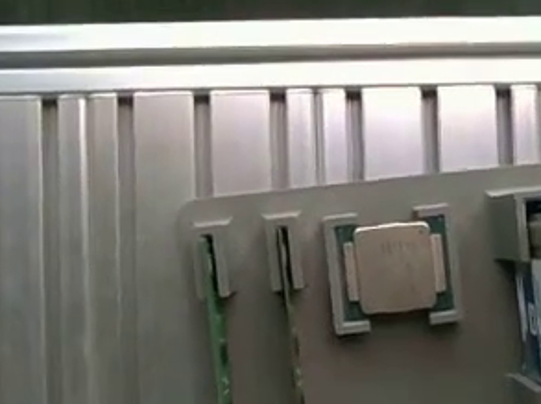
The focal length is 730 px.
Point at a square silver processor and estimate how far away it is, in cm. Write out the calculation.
Pixel: (396, 259)
Opposite edges: (348, 271), (442, 264)
Span in pixels = √((442 − 348)² + (271 − 264)²) = 94 px
True span ≈ 4.7 cm
Distance from the camera = focal length × true span ÷ span in pixels = 730 × 4.7 ÷ 94 = 36.5 cm
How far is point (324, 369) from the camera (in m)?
0.370
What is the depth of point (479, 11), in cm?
125.6
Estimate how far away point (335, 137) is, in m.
0.384
